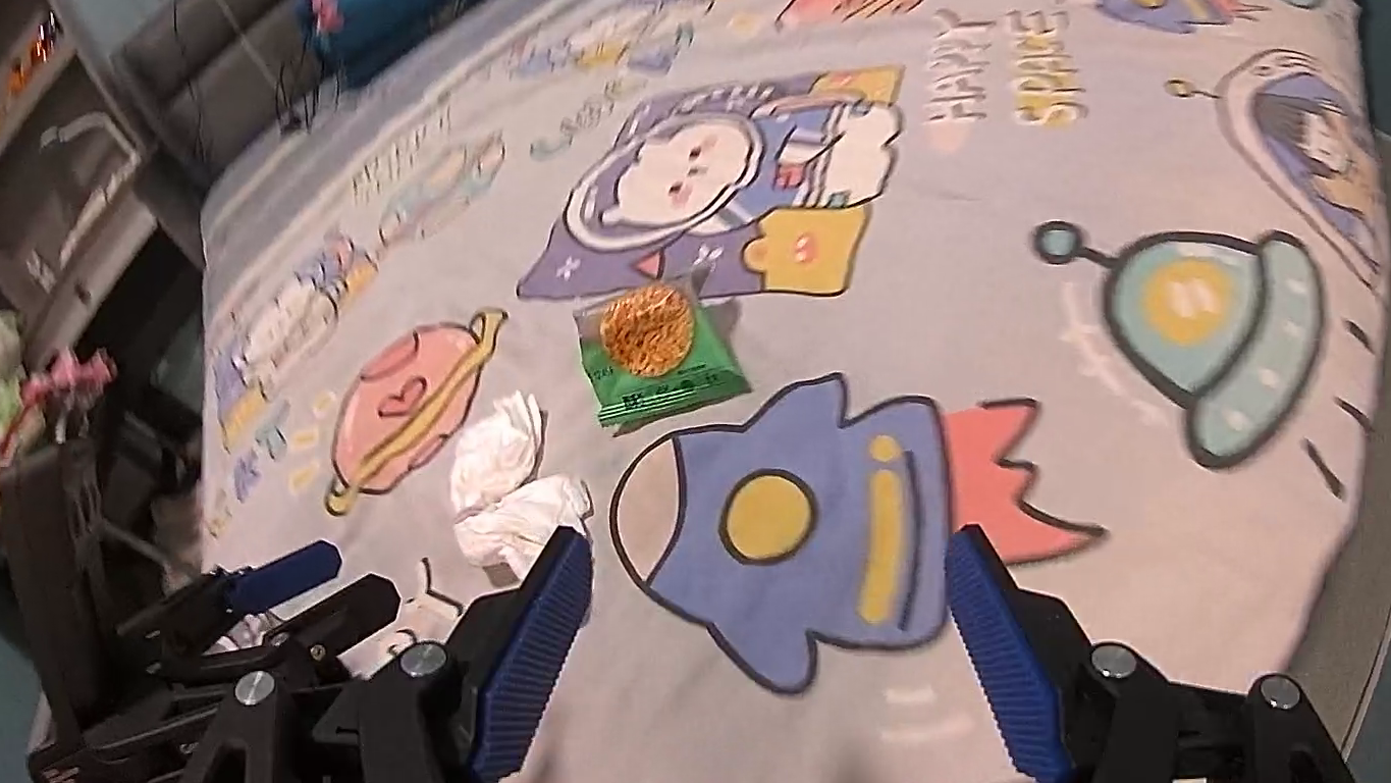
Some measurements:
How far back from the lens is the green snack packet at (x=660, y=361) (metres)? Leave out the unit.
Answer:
0.307
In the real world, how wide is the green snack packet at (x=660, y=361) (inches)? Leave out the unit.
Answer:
2.8
